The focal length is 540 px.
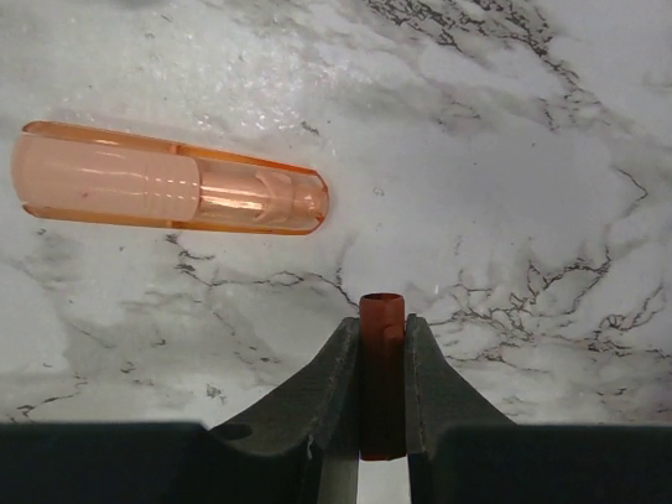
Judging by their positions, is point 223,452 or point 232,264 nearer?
point 223,452

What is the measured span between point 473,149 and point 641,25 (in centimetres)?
6.8

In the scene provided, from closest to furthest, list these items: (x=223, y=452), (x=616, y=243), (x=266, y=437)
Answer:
1. (x=223, y=452)
2. (x=266, y=437)
3. (x=616, y=243)

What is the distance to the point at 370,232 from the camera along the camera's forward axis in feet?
0.574

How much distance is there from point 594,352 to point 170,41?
0.571ft

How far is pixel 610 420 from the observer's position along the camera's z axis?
0.630ft

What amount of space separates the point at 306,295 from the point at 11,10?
114 mm

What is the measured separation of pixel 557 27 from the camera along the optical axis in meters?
0.161

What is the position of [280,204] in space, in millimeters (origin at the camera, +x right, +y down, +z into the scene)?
(-16, -14, 162)

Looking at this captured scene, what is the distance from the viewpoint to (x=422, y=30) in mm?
161

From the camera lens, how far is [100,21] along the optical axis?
0.161 meters

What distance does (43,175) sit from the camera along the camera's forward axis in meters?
0.156

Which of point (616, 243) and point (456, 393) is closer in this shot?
point (456, 393)

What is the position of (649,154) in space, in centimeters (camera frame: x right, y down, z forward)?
(10.7, -3.4, 17.0)

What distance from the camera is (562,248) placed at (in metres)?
0.177

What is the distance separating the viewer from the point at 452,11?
0.160 meters

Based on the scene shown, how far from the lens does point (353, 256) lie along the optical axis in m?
0.177

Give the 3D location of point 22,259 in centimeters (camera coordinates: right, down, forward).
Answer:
(-9.4, 0.2, 17.6)

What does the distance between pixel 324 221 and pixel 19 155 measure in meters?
0.085

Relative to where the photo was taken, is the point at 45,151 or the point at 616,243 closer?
the point at 45,151

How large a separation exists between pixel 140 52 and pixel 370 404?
11.9 centimetres

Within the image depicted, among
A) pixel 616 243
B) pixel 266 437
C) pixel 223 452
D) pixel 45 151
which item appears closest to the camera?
pixel 223 452

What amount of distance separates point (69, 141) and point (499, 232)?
0.130 m
